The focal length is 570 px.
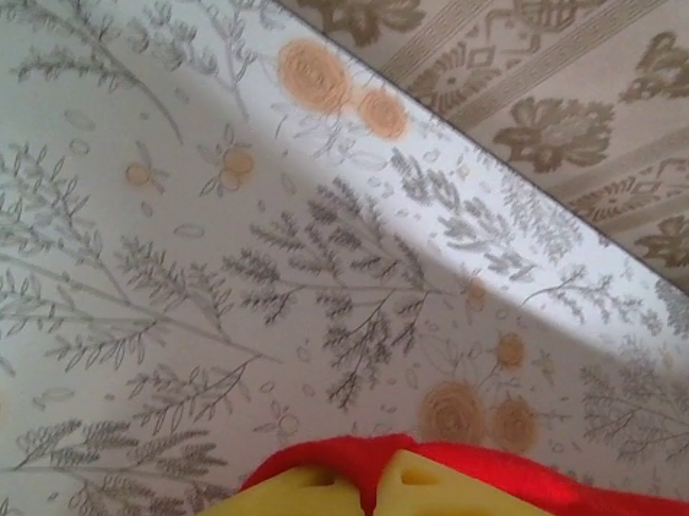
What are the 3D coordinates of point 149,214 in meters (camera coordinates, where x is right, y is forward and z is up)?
(-0.076, 0.222, 0.017)

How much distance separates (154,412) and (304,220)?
0.10 m

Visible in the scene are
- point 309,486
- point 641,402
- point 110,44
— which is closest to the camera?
point 309,486

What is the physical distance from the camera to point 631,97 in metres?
0.29

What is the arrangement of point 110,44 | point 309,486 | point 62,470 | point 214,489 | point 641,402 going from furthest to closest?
point 641,402 > point 110,44 > point 214,489 > point 62,470 > point 309,486

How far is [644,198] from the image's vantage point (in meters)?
0.36

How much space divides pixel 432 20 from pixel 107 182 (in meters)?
0.18

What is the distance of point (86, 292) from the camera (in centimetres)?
20.3

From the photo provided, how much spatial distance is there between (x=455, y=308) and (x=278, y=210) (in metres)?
0.10

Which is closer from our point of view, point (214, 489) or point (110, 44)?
point (214, 489)

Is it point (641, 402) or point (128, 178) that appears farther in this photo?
point (641, 402)

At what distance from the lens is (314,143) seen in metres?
0.27

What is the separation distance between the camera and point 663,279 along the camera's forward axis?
1.275 feet

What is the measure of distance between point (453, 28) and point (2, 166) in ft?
0.70

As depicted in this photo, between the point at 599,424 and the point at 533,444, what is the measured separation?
0.185ft

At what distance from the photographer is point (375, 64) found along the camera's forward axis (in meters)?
0.32

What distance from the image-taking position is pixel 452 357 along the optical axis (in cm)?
27.8

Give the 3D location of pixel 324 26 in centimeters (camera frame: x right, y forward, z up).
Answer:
(-1.0, 30.7, 12.5)

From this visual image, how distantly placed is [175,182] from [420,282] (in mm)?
125

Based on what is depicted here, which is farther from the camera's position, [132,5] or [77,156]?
[132,5]

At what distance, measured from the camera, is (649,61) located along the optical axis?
0.27 meters

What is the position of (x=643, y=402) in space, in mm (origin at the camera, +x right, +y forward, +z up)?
(187, 344, -90)

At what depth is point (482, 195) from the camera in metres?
0.32
